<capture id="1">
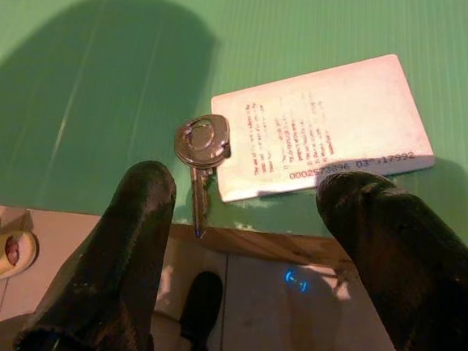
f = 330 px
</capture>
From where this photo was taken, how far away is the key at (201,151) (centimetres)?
Around 15.0 centimeters.
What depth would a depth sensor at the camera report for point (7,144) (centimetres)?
19.5 centimeters from the camera.
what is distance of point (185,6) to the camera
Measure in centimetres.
The depth is 20.2 centimeters.
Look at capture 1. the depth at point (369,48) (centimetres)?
Somewhere near 15.7 centimeters.
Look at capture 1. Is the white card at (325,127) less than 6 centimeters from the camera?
No
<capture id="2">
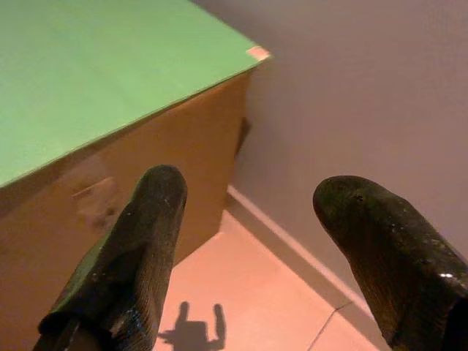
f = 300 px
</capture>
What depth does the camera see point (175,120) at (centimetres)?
It's 35.8 centimeters away.
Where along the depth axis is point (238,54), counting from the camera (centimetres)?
Close to 41.3 centimeters.
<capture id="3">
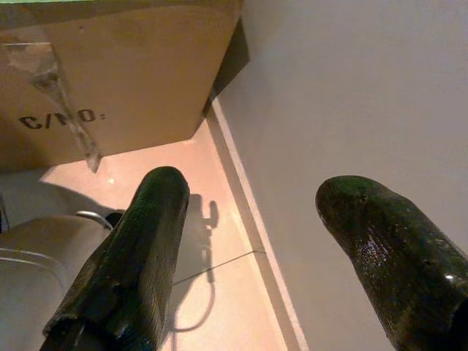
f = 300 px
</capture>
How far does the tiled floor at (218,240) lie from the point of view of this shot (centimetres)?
Close to 75.0 centimeters.
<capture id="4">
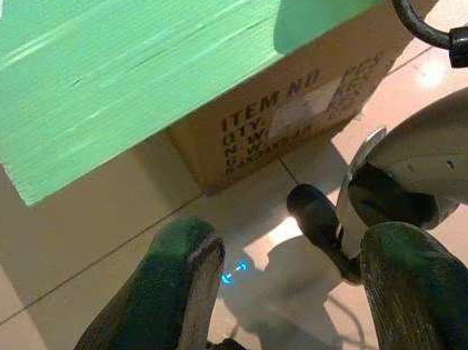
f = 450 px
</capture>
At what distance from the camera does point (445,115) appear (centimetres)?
The depth is 30.4 centimeters.
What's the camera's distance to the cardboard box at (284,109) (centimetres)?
It's roughly 52.5 centimeters from the lens.
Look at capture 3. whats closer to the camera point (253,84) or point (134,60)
Point (134,60) is closest.
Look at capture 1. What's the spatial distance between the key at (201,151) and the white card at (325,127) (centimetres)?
roughly 5.6 centimeters
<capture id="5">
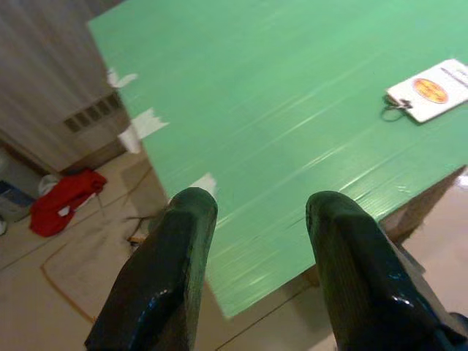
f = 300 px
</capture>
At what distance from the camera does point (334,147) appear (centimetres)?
The depth is 27.1 centimeters.
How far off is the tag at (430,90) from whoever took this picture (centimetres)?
It's roughly 27.3 centimeters from the lens.
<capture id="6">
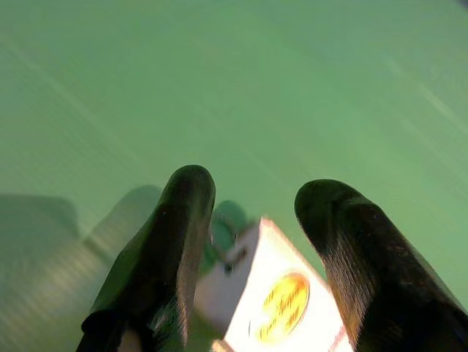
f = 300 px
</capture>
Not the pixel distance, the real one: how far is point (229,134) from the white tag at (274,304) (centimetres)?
Looks like 8.3 centimeters.
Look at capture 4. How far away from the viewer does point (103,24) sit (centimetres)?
23.6 centimeters or so.
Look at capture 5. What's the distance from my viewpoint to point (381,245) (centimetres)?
Around 6.5 centimeters.
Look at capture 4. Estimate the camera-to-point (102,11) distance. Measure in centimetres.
Point (102,11) sits about 23.7 centimeters away.
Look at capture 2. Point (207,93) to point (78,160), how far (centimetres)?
roughly 16.8 centimeters
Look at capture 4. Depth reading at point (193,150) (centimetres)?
Approximately 50.0 centimeters.
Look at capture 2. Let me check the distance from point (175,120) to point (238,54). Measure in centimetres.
It's about 13.8 centimeters.
